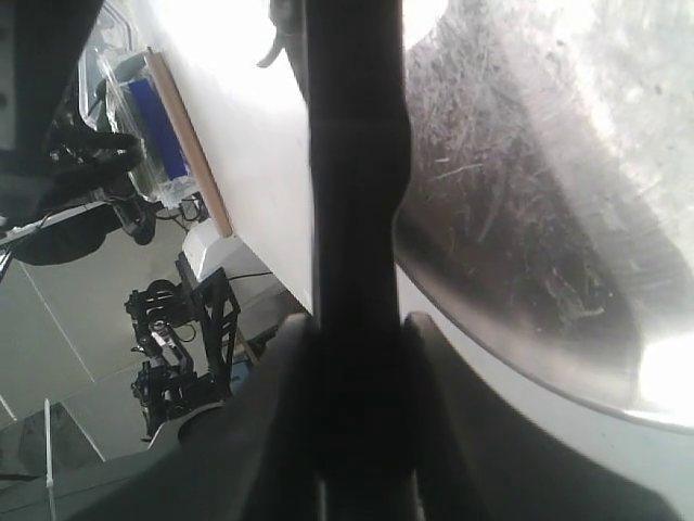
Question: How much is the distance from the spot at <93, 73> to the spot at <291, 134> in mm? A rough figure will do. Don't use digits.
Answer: seven hundred seventy-seven millimetres

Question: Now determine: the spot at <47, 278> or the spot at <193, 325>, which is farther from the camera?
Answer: the spot at <47, 278>

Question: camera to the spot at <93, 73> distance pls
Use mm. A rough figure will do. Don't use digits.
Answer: one thousand two millimetres

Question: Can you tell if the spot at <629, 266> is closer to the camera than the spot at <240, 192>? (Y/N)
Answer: Y

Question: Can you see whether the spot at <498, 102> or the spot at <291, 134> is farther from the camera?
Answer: the spot at <291, 134>

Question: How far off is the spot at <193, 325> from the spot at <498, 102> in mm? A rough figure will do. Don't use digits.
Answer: three thousand nine millimetres

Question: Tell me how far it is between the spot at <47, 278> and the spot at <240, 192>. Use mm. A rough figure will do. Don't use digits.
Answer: three thousand nine hundred seventy-seven millimetres

